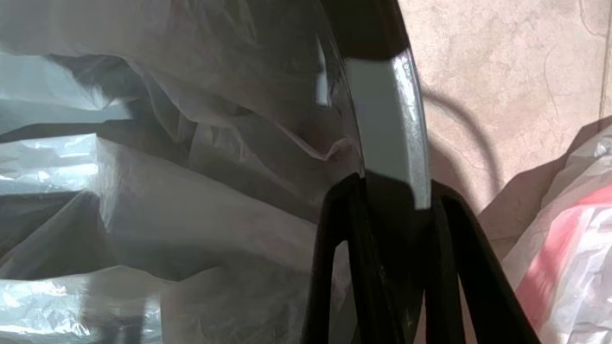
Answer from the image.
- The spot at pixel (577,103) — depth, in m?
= 0.416
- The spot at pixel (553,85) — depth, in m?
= 0.410
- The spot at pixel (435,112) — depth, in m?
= 0.412
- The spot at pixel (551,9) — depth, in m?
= 0.391
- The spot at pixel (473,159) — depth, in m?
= 0.426
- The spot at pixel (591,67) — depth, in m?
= 0.407
